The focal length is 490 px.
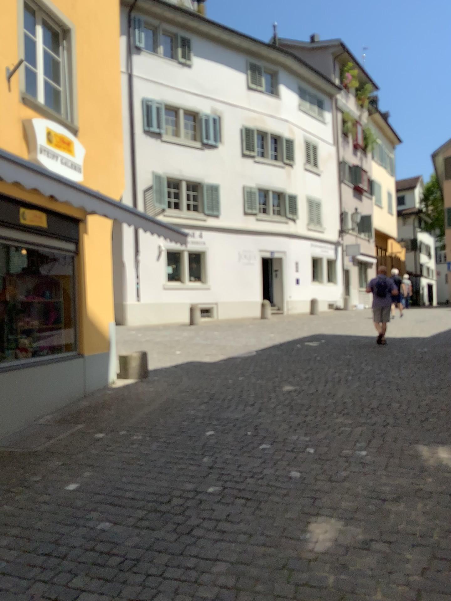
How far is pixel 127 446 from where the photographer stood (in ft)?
15.8

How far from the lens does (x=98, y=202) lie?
433 centimetres

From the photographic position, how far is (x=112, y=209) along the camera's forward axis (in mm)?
4484

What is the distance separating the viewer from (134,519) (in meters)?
3.30

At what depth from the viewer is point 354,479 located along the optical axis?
3.75 meters

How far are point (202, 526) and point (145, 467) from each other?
1199mm

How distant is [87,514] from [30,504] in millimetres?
505

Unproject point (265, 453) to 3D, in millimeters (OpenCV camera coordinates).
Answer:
(347, 1372, 4387)

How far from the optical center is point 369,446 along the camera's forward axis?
446cm

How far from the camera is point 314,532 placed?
9.85 feet

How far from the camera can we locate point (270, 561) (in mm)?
2725

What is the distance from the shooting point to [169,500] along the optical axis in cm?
356

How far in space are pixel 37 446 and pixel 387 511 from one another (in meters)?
3.46

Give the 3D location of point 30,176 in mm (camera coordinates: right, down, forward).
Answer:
(-1358, -851, 3422)

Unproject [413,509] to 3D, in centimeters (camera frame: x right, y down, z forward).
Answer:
(122, 138, 322)
